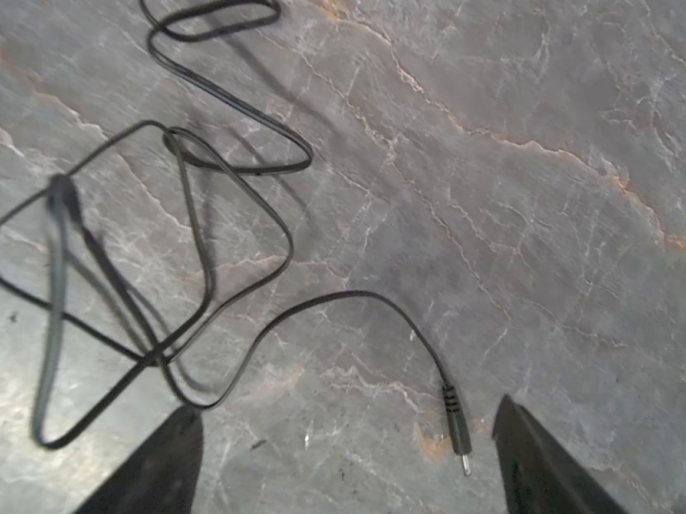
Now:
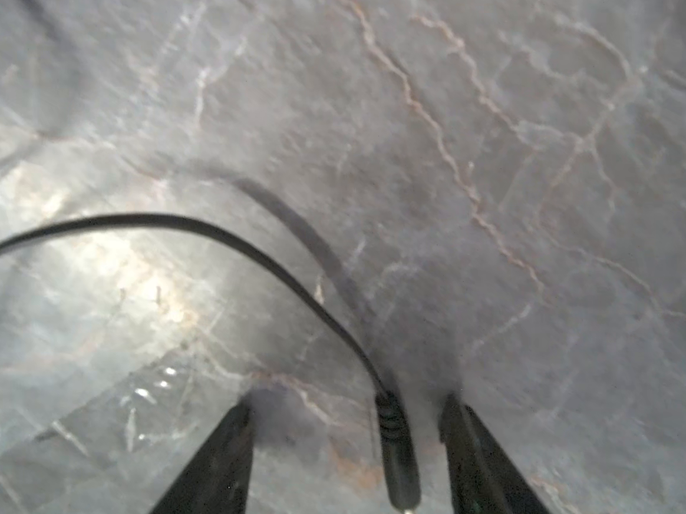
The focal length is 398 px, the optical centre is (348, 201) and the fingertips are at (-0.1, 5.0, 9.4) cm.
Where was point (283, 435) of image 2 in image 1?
[394, 424]
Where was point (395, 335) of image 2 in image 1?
[448, 351]
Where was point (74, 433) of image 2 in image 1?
[275, 440]
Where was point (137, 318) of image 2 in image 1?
[323, 355]
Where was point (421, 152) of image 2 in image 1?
[454, 258]
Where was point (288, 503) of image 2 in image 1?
[395, 476]
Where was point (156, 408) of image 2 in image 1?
[326, 414]
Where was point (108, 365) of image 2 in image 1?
[304, 387]
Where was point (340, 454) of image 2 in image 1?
[424, 433]
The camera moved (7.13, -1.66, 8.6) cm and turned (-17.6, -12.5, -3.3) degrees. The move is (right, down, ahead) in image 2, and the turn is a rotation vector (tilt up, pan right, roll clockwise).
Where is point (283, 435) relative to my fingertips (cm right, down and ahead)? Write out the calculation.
In image 1: (394, 424)
Lens distortion: small
Corrected for the turn = (394, 424) rotated by (17.6, 12.5, 3.3) degrees = (467, 293)
Disparity in x = 467 - 283 = 184 px
Pixels from centre = 467 - 348 = 119 px
Depth = (focal length * move right - pixels from centre * move ahead) / disparity = (398 * 7.13 - 119 * 8.6) / 184 = (2837.74 - 1023.4) / 184 = 1814.34 / 184 = 9.9 cm
Right of the camera: about -1.6 cm
Down from the camera: about 5.4 cm
Offset = (right, down, depth) - fingertips = (-1.6, 5.4, 9.9) - (-0.1, 5.0, 9.4) = (-1.5, 0.4, 0.5) cm
Between the fingers? yes
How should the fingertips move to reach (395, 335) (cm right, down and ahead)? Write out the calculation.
In image 1: (448, 351)
Lens distortion: small
Corrected for the turn = (448, 351) rotated by (17.6, 12.5, 3.3) degrees = (531, 236)
Disparity in x = 531 - 395 = 136 px
Pixels from centre = 531 - 348 = 183 px
Depth = (focal length * move right - pixels from centre * move ahead) / disparity = (398 * 7.13 - 183 * 8.6) / 136 = (2837.74 - 1573.8) / 136 = 1263.94 / 136 = 9.3 cm
Right of the camera: about 1.1 cm
Down from the camera: about 2.9 cm
Offset = (right, down, depth) - fingertips = (1.1, 2.9, 9.3) - (-0.1, 5.0, 9.4) = (1.2, -2.1, -0.1) cm
Between the fingers? no
